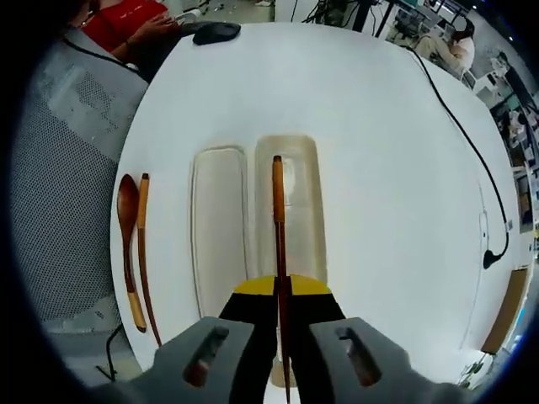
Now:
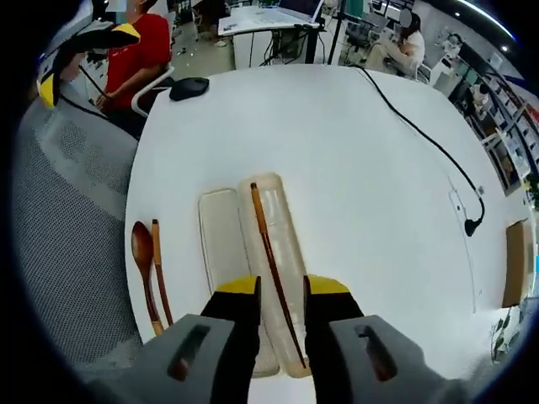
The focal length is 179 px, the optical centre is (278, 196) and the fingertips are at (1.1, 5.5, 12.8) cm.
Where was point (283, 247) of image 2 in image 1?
[299, 234]
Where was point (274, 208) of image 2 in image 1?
[298, 181]
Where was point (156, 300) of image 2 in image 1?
[134, 269]
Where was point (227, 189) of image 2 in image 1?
[235, 148]
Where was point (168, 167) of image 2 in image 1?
[174, 113]
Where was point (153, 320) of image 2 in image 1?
[129, 291]
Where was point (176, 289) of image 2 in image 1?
[157, 261]
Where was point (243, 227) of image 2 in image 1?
[245, 201]
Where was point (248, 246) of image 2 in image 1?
[247, 226]
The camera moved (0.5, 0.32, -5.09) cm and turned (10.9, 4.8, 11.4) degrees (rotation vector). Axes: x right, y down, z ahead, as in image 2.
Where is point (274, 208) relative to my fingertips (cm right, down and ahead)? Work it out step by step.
In image 1: (298, 181)
Lens distortion: small
Corrected for the turn = (298, 181) rotated by (-10.9, -4.8, -11.4) degrees = (283, 213)
Shift in x = 283 - 274 = 9 px, too small to triangulate
Depth by eye ~ 20.6 cm
Right of the camera = (x - centre x) * depth / focal length = (274 - 278) * 20.6 / 179 = -0.5 cm
Down from the camera = (y - centre y) * depth / focal length = (208 - 196) * 20.6 / 179 = 1.4 cm
From the fingertips = (right, down, depth) - fingertips = (-0.5, 1.4, 20.6) - (1.1, 5.5, 12.8) = (-1.6, -4.1, 7.8) cm
If I closed now, would that point be between the fingertips? no
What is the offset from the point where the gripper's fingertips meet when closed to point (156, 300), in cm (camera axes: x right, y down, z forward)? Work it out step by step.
In image 1: (134, 269)
Lens distortion: noticeable, but triangulation still works here
Corrected for the turn = (134, 269) rotated by (-10.9, -4.8, -11.4) degrees = (111, 357)
Shift in y = 357 - 300 = 57 px
Pixels from centre = 357 - 196 = 161 px
Depth = (focal length * move down - pixels from centre * move ahead) / shift = (179 * 0.32 - 161 * (-5.09)) / 57 = (57.28 - (-819.49)) / 57 = 876.77 / 57 = 15.4 cm
Right of the camera ~ -15.2 cm
Down from the camera ~ 13.0 cm
From the fingertips = (right, down, depth) - fingertips = (-15.2, 13.0, 15.4) - (1.1, 5.5, 12.8) = (-16.3, 7.5, 2.6) cm
If I closed now, would that point be between the fingertips? no
